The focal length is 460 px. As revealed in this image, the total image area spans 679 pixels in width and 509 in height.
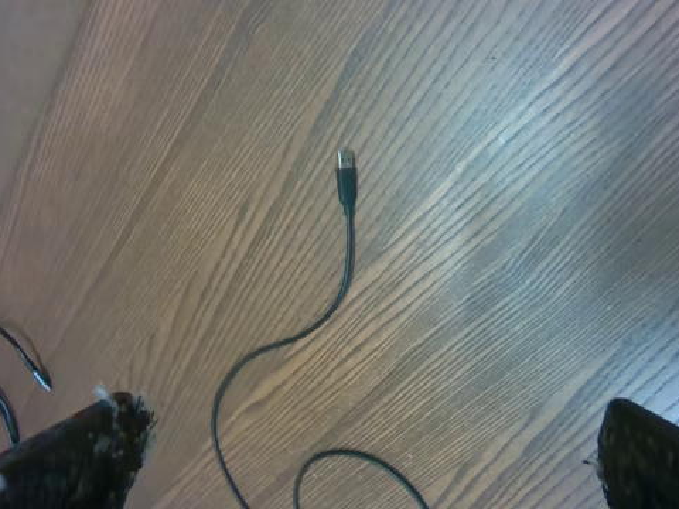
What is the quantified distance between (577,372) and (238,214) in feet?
0.993

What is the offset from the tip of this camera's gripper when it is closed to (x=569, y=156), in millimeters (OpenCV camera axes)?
(145, -100, 197)

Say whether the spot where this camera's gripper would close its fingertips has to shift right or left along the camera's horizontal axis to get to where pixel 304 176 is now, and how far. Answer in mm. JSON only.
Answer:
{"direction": "left", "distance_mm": 36}

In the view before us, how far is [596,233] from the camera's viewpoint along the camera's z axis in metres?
0.290

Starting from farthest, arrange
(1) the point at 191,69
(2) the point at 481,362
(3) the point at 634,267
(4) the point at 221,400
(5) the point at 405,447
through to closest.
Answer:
(4) the point at 221,400 → (1) the point at 191,69 → (5) the point at 405,447 → (2) the point at 481,362 → (3) the point at 634,267

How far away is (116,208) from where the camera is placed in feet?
1.590

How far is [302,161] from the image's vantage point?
381 millimetres

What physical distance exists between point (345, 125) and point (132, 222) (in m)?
0.252

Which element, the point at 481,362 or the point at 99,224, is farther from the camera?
the point at 99,224

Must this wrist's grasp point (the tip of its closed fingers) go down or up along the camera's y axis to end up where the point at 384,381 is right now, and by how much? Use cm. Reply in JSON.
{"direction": "down", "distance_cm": 7.0}

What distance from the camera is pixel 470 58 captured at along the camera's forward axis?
1.021 ft

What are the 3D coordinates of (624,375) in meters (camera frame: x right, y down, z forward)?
(0.193, 0.082, 0.294)

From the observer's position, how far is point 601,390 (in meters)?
0.302

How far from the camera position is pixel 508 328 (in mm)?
325

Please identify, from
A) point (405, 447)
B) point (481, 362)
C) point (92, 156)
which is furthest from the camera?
point (92, 156)

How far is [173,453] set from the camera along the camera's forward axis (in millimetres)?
499

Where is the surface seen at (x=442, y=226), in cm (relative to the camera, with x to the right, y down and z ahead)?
(7.7, -2.1, 33.6)

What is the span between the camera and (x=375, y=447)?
38.8 centimetres

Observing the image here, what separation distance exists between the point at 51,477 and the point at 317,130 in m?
0.330

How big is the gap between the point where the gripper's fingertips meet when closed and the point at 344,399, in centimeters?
31.4

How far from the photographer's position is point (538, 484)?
33.1cm

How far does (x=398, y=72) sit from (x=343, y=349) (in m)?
0.225

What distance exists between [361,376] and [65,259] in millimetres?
365

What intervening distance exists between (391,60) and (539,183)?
14.1cm

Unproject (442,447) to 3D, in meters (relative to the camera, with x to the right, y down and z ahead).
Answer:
(0.083, 0.154, 0.361)

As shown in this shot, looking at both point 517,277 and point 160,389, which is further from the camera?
point 160,389

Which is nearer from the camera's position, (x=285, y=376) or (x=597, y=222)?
(x=597, y=222)
